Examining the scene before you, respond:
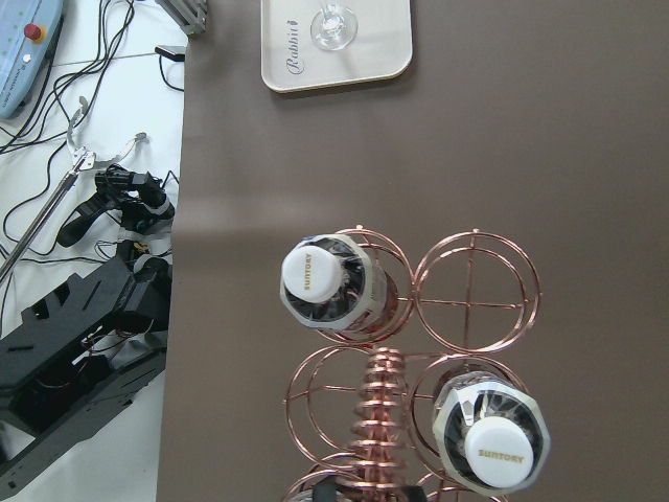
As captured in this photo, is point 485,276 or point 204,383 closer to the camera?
point 485,276

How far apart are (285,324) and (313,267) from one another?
43.7 cm

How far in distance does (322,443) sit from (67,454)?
0.496 m

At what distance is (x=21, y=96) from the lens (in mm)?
931

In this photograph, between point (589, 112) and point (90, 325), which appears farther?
point (90, 325)

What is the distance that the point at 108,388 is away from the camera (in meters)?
0.678

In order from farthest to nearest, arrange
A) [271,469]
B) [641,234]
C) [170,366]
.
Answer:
[170,366] → [271,469] → [641,234]

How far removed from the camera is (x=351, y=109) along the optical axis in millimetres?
689

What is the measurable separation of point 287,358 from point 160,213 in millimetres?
342

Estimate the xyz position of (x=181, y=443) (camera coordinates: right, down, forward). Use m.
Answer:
(-0.217, 0.268, 0.685)

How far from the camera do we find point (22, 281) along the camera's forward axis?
0.906 metres

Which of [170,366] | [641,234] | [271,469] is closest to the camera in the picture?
[641,234]

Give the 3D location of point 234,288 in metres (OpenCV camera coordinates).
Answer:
(-0.143, 0.049, 0.696)

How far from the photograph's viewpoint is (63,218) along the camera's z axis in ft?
2.954

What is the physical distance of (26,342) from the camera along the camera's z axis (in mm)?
699

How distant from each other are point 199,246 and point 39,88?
0.549m

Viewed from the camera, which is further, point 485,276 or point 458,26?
point 458,26

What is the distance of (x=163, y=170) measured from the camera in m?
0.861

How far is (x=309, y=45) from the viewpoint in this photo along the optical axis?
713 mm

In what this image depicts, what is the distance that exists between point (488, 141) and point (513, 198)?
8.2cm

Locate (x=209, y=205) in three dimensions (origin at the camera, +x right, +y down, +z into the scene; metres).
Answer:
(-0.186, -0.072, 0.720)

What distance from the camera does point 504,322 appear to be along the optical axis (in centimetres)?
60.8

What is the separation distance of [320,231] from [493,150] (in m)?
0.255
